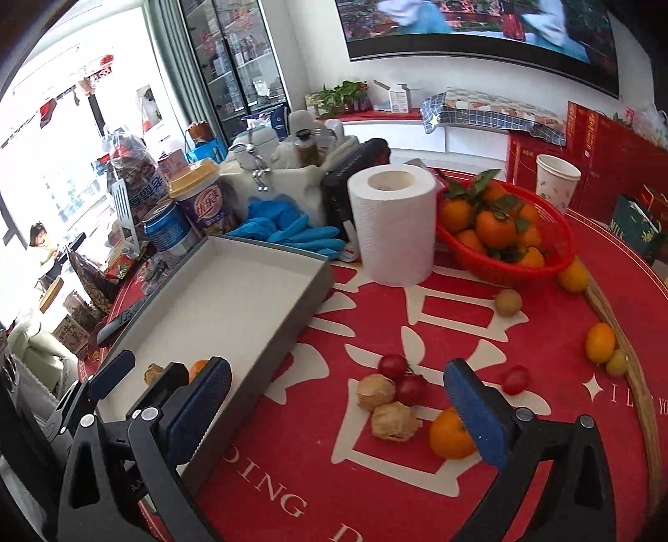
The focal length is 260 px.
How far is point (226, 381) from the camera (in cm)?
10.1
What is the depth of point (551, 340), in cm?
16.8
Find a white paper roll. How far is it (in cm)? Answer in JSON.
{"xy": [393, 200], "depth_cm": 18.3}
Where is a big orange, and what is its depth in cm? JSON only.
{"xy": [451, 441], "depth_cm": 12.5}
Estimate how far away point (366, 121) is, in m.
1.39
